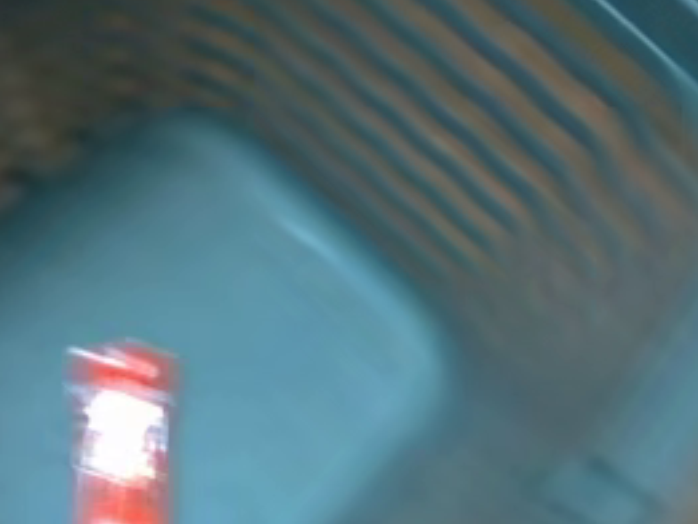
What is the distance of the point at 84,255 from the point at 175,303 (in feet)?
0.164

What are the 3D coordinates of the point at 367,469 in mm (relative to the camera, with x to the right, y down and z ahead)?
(10, 100, 420)

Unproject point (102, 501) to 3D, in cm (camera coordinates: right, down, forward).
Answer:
(-10.8, 10.6, 39.6)

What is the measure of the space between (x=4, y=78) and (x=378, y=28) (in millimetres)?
161

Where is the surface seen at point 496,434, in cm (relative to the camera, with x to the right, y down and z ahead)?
(7.4, 8.6, 42.9)

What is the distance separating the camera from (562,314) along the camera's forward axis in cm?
35.7

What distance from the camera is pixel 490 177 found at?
0.358 m

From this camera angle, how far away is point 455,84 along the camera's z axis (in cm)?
33.7

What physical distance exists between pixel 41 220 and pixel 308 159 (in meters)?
0.134

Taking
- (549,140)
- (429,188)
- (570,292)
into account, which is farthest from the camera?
(429,188)

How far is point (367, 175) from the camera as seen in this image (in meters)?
0.418

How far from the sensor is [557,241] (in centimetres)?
34.8

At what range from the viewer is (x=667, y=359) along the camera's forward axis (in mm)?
205

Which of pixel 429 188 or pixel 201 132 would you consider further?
pixel 201 132

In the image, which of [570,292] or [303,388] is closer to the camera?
[570,292]

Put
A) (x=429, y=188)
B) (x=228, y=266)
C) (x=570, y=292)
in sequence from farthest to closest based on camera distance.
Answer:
(x=228, y=266) > (x=429, y=188) > (x=570, y=292)

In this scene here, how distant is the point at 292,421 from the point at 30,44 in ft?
0.673

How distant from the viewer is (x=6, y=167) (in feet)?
1.388

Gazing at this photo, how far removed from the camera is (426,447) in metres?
0.425

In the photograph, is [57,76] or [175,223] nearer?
[57,76]

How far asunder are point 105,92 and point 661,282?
0.292 m

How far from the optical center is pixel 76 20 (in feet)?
1.270

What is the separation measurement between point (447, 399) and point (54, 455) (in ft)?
0.604
